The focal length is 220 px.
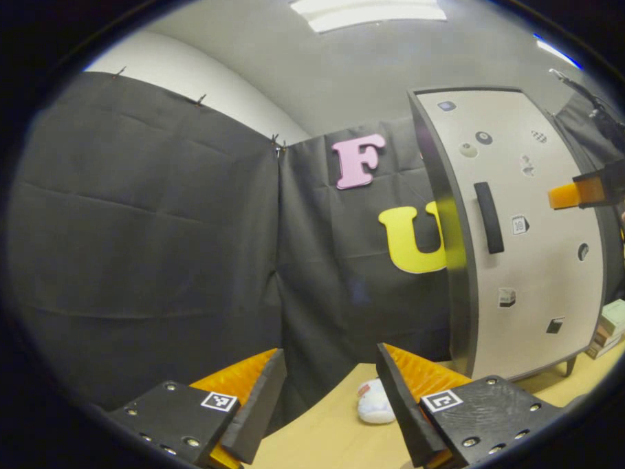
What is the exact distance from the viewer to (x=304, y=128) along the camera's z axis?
275.1cm

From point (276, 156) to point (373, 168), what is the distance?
64.1cm

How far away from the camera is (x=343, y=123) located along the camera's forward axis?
2.563 m

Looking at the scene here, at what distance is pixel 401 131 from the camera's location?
3.412 feet

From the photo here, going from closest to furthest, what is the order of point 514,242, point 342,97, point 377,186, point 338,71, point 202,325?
point 514,242 → point 202,325 → point 377,186 → point 338,71 → point 342,97

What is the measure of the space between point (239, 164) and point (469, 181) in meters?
1.027

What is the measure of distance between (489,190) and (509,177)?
101 mm

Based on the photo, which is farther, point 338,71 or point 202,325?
point 338,71

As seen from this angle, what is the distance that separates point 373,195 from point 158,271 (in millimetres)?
976

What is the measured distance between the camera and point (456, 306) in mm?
486

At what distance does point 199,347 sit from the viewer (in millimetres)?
633

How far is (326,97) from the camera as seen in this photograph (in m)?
2.078

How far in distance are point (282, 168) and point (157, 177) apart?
773 mm

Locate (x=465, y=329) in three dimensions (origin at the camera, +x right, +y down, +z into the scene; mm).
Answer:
(343, 247, 369)

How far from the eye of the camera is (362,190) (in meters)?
1.042

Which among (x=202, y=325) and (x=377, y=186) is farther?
(x=377, y=186)

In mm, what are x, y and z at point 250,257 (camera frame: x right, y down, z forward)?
(-284, 118, 971)

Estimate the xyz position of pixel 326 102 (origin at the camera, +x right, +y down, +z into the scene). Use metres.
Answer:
(0.125, -1.775, 2.176)

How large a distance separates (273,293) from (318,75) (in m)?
2.317

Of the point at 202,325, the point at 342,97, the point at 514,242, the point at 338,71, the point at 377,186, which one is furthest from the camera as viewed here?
the point at 342,97

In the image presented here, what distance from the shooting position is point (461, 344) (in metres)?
0.384

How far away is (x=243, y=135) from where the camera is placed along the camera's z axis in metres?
1.116

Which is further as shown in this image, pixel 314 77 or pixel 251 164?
pixel 314 77
